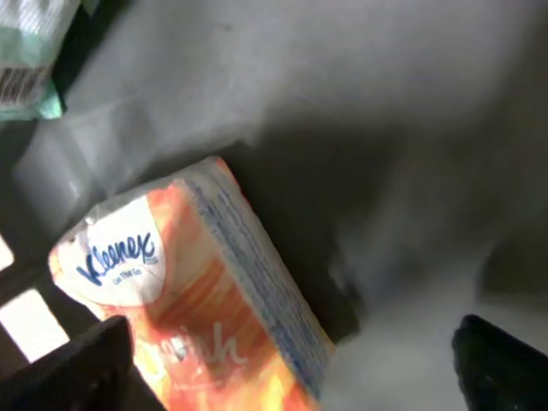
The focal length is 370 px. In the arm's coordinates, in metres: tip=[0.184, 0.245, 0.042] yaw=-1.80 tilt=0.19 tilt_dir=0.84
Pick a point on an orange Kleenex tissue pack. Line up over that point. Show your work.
Orange Kleenex tissue pack: at (186, 308)
Where the gripper would land: (290, 330)
Offset right in the picture ≈ -0.025 m
Offset up in the picture ≈ 0.007 m
Picture right, in the arm's axes = (cos(yaw), sin(yaw)) = (cos(-1.80), sin(-1.80)) = (-0.227, -0.974)
Picture up, in the arm's axes = (-sin(yaw), cos(yaw)) = (0.974, -0.227)
Move = offset right · picture right + offset up · picture up = -0.025 · (-0.227, -0.974) + 0.007 · (0.974, -0.227) = (0.012, 0.023) m
Target = tip + move = (0.184, 0.245) + (0.012, 0.023) = (0.196, 0.268) m
Length of the move = √(0.012² + 0.023²) = 0.026 m
Already lined up (within 0.02 m)? 0.026 ≥ 0.02, so no
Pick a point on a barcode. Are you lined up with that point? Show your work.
Barcode: at (13, 86)
Where the gripper would land: (290, 330)
Offset right in the picture ≈ -0.068 m
Offset up in the picture ≈ 0.060 m
Picture right, in the arm's axes = (cos(yaw), sin(yaw)) = (cos(-1.80), sin(-1.80)) = (-0.227, -0.974)
Picture up, in the arm's axes = (-sin(yaw), cos(yaw)) = (0.974, -0.227)
Move = offset right · picture right + offset up · picture up = -0.068 · (-0.227, -0.974) + 0.060 · (0.974, -0.227) = (0.074, 0.053) m
Target = tip + move = (0.184, 0.245) + (0.074, 0.053) = (0.258, 0.298) m
Length of the move = √(0.074² + 0.053²) = 0.091 m
Lined up (within 0.02 m)? 0.091 ≥ 0.02, so no
